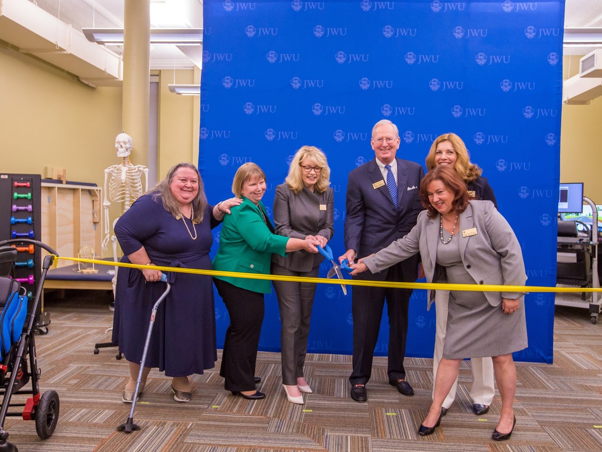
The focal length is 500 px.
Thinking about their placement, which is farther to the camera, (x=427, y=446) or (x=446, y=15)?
(x=446, y=15)

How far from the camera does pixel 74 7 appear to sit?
686 cm

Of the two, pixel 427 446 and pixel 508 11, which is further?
pixel 508 11

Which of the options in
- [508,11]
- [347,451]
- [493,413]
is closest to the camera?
[347,451]

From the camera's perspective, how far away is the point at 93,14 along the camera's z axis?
7.21 m

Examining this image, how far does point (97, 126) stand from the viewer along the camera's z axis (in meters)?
8.63

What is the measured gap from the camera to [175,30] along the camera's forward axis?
237 inches

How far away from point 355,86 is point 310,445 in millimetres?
2751

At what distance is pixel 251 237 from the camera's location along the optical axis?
291 centimetres

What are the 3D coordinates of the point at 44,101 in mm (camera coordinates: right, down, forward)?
(-3629, -1764, 7240)

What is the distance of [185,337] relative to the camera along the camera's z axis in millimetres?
2940

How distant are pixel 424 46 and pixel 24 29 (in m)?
4.50

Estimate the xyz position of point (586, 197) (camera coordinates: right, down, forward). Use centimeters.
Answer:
(364, -36, 634)

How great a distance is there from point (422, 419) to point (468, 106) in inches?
96.0

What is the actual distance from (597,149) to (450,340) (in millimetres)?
6713

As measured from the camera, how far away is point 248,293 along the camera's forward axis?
10.0 ft

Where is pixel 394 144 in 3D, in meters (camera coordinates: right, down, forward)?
(0.58, -0.51, 3.12)

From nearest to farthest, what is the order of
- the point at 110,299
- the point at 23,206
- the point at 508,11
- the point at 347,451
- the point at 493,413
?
the point at 347,451
the point at 493,413
the point at 508,11
the point at 23,206
the point at 110,299

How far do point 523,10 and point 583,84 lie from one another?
12.0 ft

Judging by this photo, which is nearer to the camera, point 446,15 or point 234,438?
point 234,438

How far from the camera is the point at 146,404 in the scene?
3.10 m

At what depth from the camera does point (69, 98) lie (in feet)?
25.8

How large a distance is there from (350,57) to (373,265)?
201 centimetres
